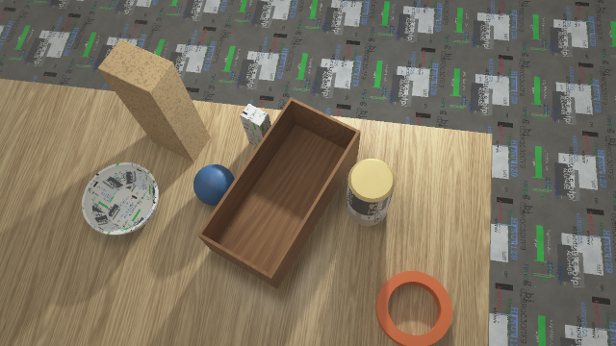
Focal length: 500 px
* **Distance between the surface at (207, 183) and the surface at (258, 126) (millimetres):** 117
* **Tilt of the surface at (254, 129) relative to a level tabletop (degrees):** 89
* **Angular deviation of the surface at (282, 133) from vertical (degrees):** 1
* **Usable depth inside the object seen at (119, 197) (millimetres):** 44
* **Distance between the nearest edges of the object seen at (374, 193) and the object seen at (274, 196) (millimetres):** 24
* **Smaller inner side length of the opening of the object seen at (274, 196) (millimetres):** 117
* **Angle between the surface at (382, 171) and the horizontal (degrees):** 1
